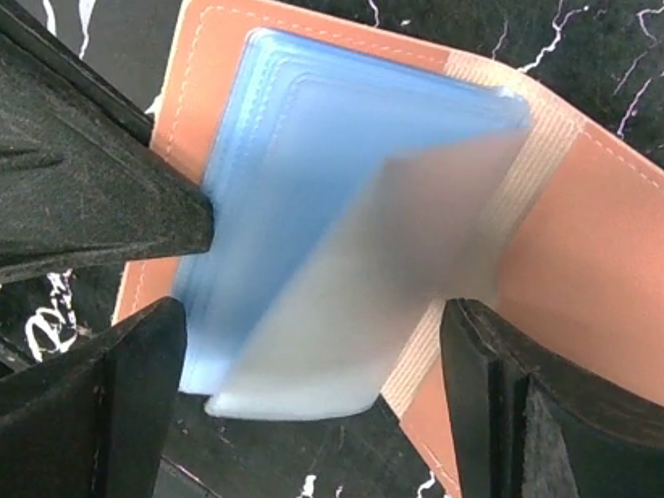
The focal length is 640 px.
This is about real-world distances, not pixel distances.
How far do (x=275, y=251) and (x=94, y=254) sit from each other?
0.123 ft

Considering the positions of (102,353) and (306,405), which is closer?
(102,353)

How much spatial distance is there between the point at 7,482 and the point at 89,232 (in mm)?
69

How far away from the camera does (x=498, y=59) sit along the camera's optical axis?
0.149 metres

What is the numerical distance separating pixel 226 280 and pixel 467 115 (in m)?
0.064

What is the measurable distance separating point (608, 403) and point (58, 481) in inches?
2.77

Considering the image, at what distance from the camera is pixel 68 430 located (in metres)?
0.083

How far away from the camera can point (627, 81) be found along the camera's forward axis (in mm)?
138

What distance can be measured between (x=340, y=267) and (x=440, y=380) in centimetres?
4.7

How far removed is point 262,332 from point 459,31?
0.086m

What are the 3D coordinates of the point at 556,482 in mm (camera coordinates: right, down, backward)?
(27, 28, -76)

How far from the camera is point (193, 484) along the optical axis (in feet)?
0.895

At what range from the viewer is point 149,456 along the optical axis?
119 mm

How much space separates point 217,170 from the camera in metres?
0.131

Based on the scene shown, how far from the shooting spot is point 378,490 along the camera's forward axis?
0.724 ft

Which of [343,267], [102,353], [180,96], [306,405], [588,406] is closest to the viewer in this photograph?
[588,406]

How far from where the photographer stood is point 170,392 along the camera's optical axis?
0.135m

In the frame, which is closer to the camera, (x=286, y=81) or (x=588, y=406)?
(x=588, y=406)

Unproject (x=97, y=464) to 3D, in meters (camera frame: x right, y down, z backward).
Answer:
(-0.034, 0.031, -0.093)

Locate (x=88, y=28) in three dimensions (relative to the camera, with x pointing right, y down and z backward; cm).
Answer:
(-7.9, -7.1, -20.5)

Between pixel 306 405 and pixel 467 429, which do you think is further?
pixel 306 405

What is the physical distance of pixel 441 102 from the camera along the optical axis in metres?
0.131

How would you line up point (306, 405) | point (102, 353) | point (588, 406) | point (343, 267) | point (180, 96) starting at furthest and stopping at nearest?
point (306, 405) > point (343, 267) > point (180, 96) > point (102, 353) > point (588, 406)
